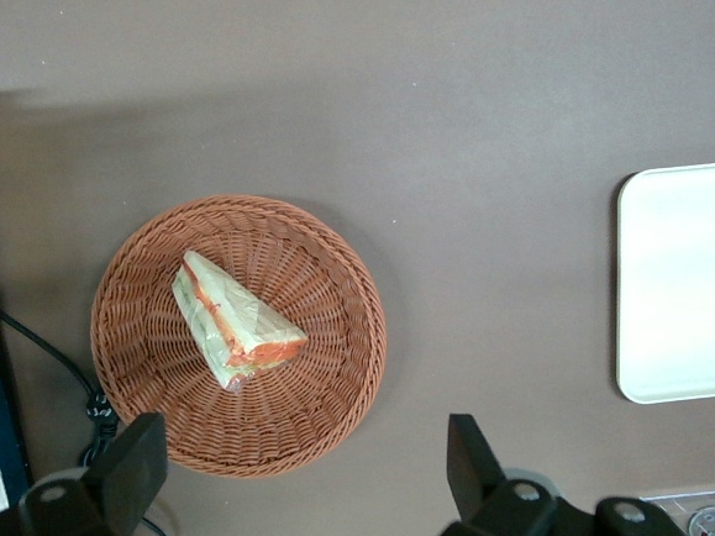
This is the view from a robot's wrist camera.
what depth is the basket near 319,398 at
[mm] Approx. 525 mm.
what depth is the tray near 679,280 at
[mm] Approx. 538 mm.
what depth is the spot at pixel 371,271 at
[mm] Approx. 522 mm.
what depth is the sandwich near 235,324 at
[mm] Approx. 411 mm.
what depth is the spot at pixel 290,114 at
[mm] Approx. 491 mm.
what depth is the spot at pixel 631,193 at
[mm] Approx. 518 mm.
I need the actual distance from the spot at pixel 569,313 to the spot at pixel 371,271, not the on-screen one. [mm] Approx. 230 mm.
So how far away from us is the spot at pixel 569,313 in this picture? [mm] Approx. 542 mm.
